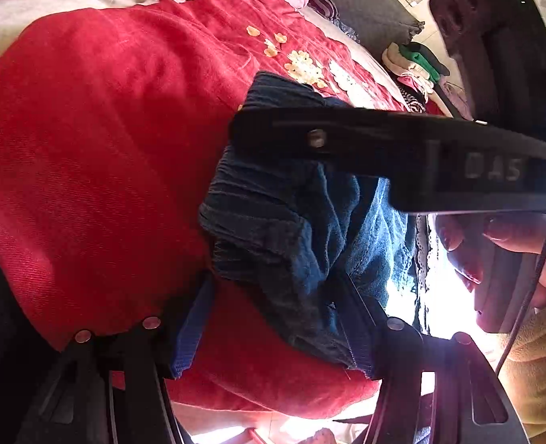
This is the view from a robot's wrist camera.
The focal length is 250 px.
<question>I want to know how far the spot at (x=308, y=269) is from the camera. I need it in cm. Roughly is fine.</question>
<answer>approximately 9 cm</answer>
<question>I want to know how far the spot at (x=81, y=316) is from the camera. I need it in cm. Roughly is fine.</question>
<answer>approximately 7 cm</answer>
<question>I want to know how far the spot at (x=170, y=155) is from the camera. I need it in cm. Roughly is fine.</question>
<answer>approximately 11 cm</answer>
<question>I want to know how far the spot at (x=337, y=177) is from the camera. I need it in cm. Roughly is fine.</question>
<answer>approximately 10 cm</answer>
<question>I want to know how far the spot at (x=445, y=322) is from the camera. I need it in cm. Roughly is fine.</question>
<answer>approximately 21 cm</answer>
